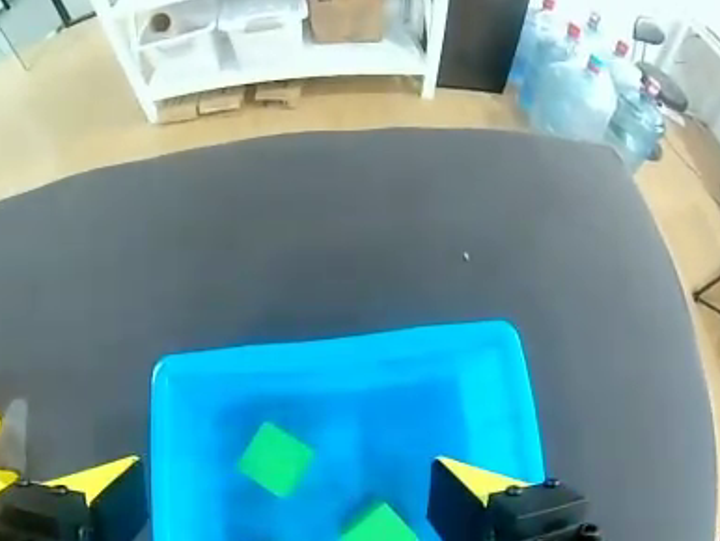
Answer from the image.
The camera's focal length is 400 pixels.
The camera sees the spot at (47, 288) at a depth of 251 millimetres.
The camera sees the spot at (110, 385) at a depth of 218 millimetres.
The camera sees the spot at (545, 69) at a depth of 1154 millimetres.
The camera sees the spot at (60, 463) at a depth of 188 millimetres.
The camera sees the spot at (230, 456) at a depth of 199 millimetres.
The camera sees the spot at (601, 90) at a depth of 965 millimetres.
